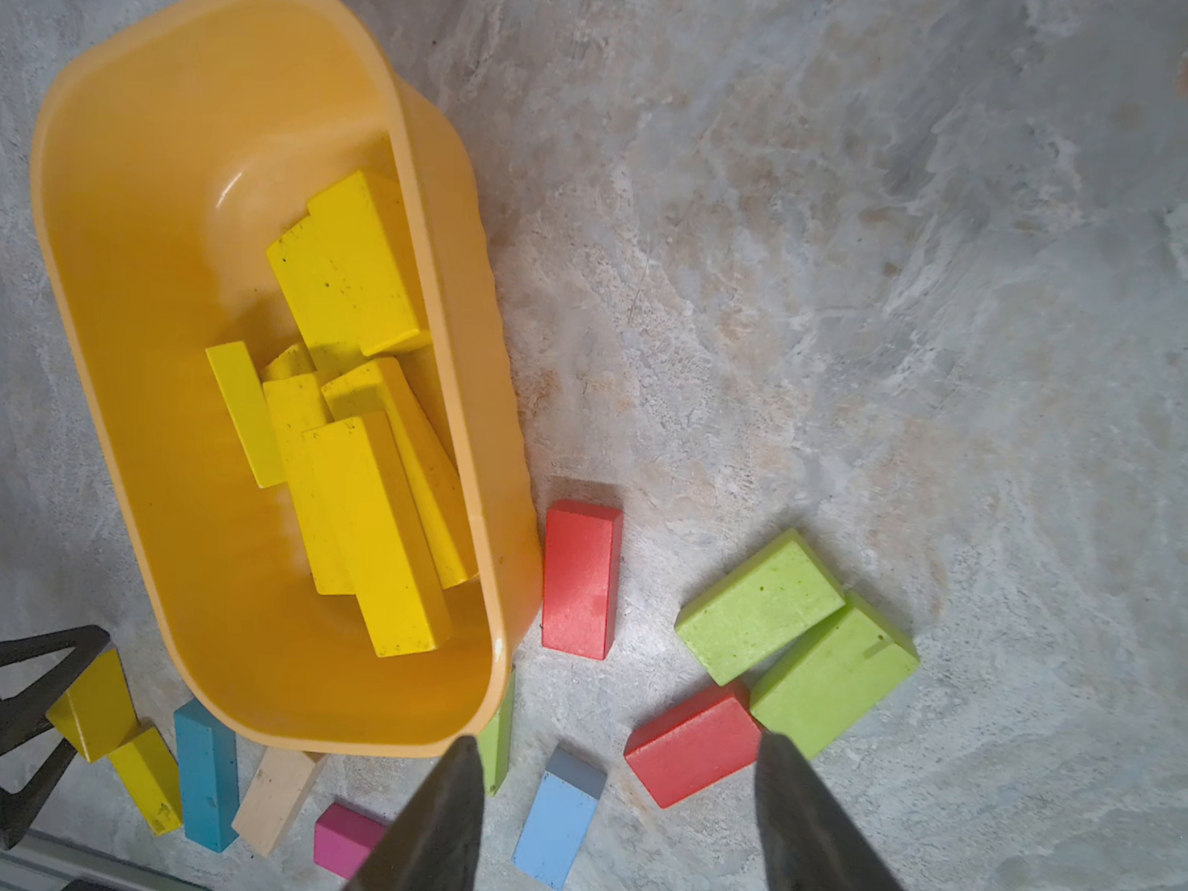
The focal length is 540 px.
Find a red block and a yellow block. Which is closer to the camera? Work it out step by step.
Red block: pixel (699, 744), depth ~ 22.8 cm
Yellow block: pixel (359, 467), depth ~ 20.6 cm
Comparison: 20.6 < 22.8
Closer: yellow block
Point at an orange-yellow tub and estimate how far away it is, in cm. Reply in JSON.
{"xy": [246, 97], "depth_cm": 20.9}
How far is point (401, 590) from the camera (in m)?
0.213
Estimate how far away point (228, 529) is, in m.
0.253
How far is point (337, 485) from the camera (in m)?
0.211
